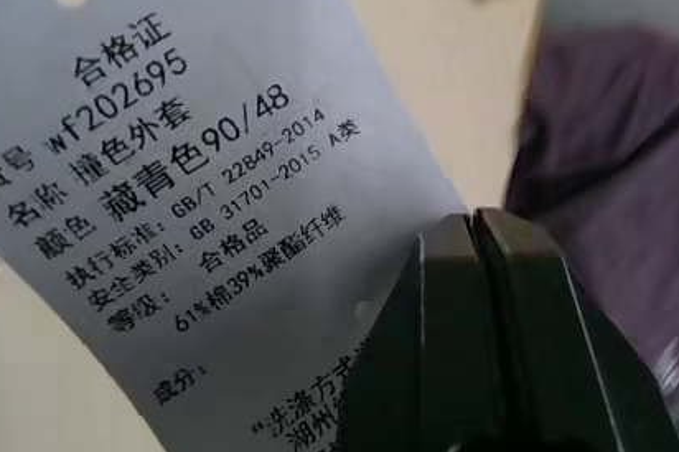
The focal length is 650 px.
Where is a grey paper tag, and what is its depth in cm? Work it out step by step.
Location: (187, 152)
Opposite edges: (62, 315), (407, 116)
Apparent size = sqrt((407 - 62)**2 + (315 - 116)**2) = 398 px
True size ~ 5.5 cm
Distance from the camera = focal length * true size / apparent size = 650 * 5.5 / 398 = 9.0 cm
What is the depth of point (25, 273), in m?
0.084
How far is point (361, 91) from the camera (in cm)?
9.5
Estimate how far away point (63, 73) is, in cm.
8.2
